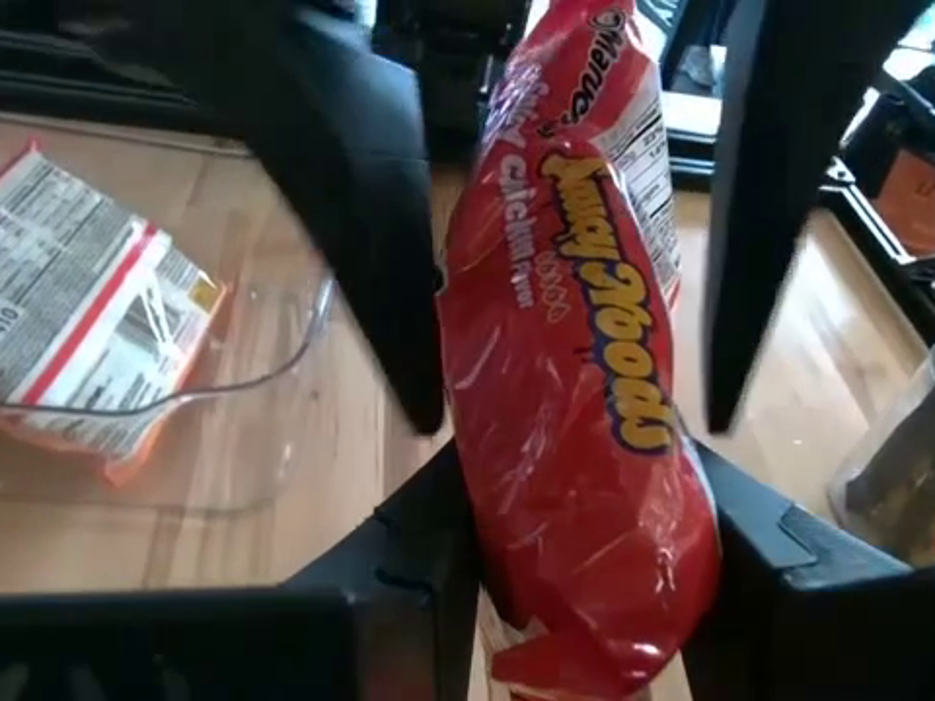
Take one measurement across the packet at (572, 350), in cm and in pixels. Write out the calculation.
Actual size ≈ 3.1 cm
Opposite edges: (445, 368), (669, 338)
Size in the image = √((669 − 445)² + (368 − 338)²) = 226 px
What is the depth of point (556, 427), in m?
0.076
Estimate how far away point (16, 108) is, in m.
0.439
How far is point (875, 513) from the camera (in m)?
0.341
